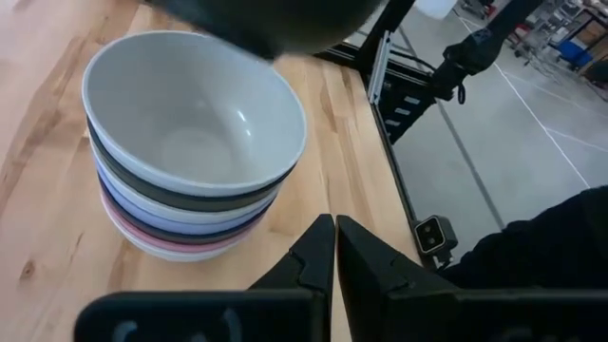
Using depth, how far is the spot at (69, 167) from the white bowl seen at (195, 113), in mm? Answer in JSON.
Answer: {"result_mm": 157}
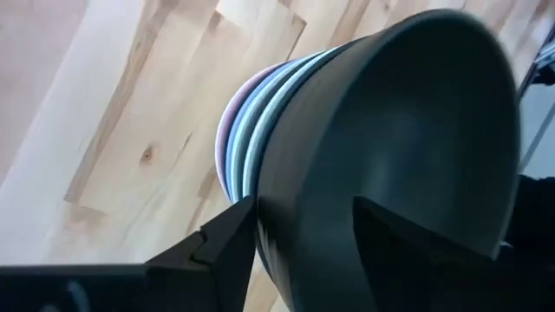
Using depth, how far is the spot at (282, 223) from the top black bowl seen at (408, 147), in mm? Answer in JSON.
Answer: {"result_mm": 116}
